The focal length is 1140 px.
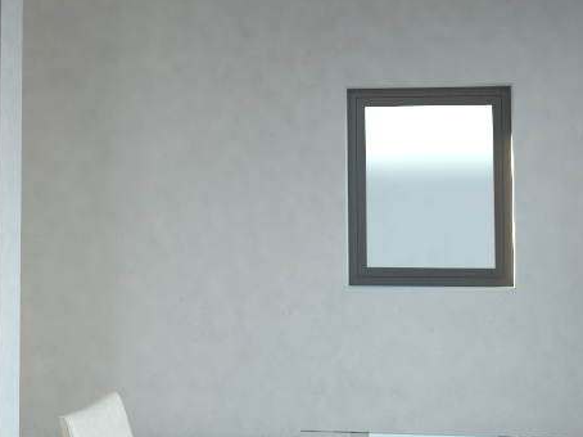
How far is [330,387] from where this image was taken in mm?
6264

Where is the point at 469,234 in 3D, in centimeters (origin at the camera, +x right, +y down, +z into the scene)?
(98, 8, 637)

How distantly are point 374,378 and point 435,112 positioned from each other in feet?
4.91

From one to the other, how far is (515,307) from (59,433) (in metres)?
2.60

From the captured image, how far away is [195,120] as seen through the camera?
6309 millimetres

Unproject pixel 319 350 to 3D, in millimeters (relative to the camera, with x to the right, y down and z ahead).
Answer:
(146, 707, 6268)

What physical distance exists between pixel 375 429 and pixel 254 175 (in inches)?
59.4

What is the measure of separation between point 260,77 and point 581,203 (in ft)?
6.04

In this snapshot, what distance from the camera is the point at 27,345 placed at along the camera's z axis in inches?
254

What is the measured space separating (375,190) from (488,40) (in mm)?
1039

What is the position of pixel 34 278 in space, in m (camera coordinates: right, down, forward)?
(-1.46, 0.34, 6.44)

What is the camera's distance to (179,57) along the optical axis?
20.7 ft

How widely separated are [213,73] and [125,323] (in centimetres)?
147

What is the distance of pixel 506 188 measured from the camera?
6.33 m

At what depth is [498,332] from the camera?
6.16 m

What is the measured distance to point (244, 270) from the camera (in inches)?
248

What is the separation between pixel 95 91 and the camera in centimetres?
637

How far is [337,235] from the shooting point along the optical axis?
246 inches
